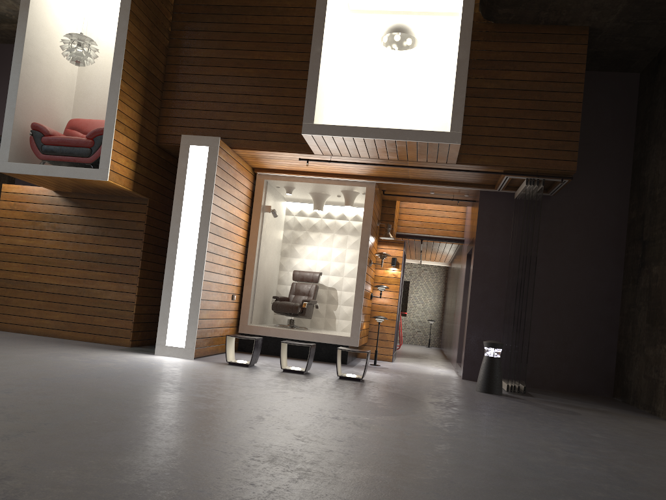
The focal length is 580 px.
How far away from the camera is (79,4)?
29.0 feet

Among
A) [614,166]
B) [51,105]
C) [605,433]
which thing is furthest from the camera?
[614,166]

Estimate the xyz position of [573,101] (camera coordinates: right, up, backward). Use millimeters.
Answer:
(3260, 2400, -7792)

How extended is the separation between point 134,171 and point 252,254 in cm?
235

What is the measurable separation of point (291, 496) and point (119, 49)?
6.81m

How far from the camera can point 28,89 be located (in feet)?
26.0

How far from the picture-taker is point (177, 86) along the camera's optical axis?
8659 millimetres

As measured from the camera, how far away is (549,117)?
7826mm

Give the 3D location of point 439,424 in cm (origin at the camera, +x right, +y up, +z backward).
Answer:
(92, -127, -500)

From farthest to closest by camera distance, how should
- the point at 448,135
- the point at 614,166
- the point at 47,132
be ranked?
the point at 614,166 > the point at 47,132 > the point at 448,135

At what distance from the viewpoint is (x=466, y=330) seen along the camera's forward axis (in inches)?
366

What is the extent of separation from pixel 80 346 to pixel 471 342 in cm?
582

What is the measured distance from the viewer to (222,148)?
815 centimetres

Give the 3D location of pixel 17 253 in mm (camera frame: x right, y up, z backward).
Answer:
(-4863, 389, -8872)

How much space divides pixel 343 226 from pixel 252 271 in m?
2.33

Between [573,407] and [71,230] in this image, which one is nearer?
[573,407]

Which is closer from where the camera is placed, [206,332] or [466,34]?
[466,34]

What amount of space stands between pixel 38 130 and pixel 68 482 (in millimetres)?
6641

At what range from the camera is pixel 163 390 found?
5225 mm

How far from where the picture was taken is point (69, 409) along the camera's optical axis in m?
4.04

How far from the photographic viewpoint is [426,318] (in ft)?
60.9

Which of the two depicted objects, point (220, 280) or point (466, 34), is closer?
point (466, 34)

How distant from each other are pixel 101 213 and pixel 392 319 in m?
5.45
